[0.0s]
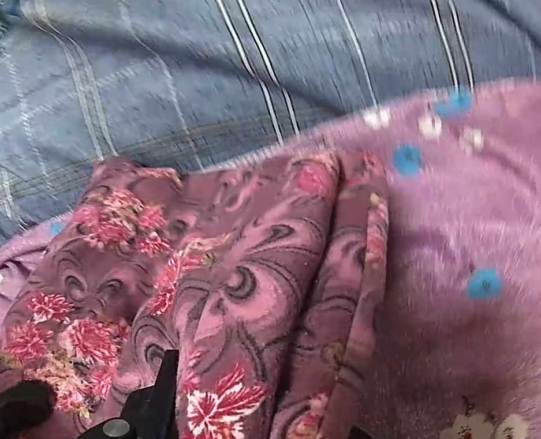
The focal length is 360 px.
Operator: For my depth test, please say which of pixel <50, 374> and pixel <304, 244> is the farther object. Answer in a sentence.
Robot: Pixel <50, 374> is the farther one.
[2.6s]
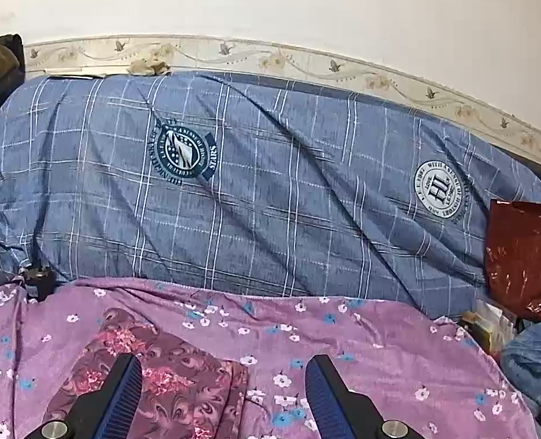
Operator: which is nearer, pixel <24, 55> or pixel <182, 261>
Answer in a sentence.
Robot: Pixel <182, 261> is closer to the camera.
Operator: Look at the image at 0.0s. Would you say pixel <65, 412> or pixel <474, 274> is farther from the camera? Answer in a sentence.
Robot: It's pixel <474, 274>.
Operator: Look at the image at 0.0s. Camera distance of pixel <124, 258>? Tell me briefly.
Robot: About 0.193 m.
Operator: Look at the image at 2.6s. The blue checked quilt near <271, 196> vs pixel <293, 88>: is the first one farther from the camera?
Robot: Nope.
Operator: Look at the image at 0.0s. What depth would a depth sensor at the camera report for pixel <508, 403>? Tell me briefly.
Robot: Approximately 0.117 m.
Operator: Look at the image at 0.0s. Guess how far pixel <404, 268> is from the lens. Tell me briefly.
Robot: Around 0.180 m.
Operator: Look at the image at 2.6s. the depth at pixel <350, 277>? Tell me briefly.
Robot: Maybe 0.657 m.
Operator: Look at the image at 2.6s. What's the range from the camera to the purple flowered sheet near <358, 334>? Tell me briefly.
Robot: About 0.585 m from the camera.
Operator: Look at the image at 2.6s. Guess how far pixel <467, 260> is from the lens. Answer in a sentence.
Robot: It's about 0.684 m away.
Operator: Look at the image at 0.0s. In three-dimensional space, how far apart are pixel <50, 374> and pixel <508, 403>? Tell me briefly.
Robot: Estimated: 0.216 m.
